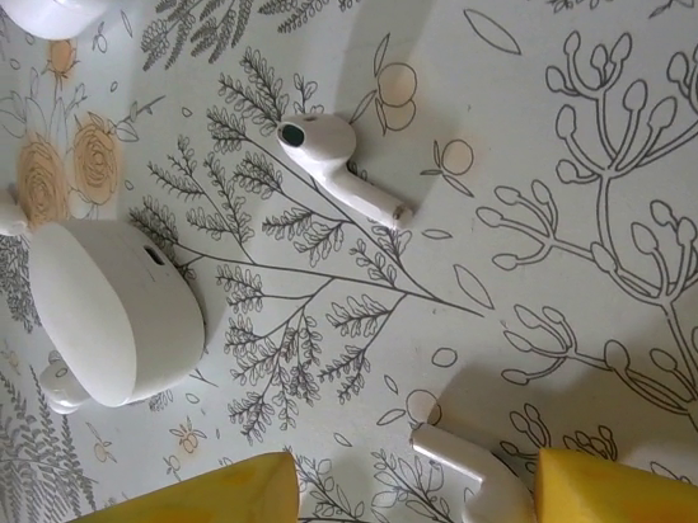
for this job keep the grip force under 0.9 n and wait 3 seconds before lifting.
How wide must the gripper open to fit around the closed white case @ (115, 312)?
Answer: 4.2 centimeters, roughly.
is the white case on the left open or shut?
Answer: it's shut
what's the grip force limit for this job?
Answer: the grip force should stay under 0.9 n.
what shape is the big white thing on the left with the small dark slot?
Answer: rounded oval, like a pebble
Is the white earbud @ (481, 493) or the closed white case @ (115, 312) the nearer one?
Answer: The white earbud is closest.
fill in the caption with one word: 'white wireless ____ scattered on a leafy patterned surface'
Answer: earbuds
